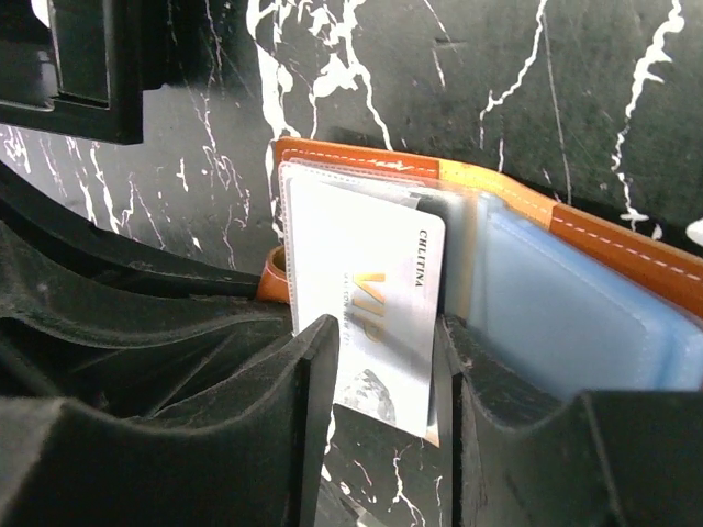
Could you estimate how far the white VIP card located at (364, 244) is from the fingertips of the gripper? I estimate 2.6 centimetres.
